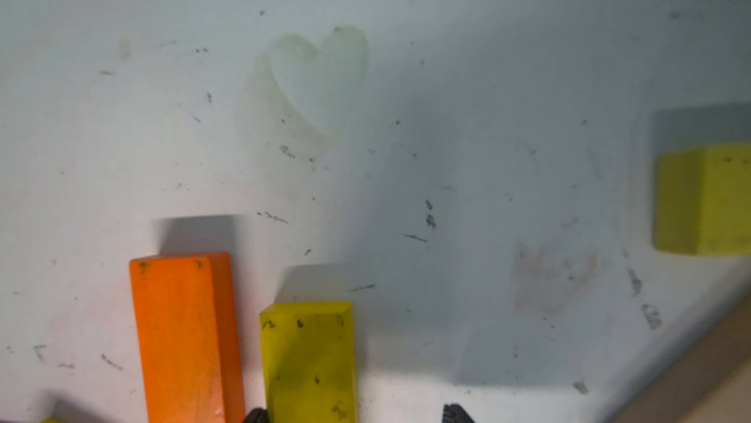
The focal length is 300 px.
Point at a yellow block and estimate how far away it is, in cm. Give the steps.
Position in the image: (307, 332)
Endpoints: (267, 406), (355, 402)
Size in pixels = √((355 − 267)² + (406 − 402)²) = 88 px
Physical size ≈ 2.8 cm
Depth = focal length × physical size ÷ size in pixels = 300 × 2.8 ÷ 88 = 9.5 cm
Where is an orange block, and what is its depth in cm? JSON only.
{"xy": [181, 286], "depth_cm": 9.7}
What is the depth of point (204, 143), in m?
0.106
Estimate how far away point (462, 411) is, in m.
0.088
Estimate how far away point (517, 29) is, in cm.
9.6
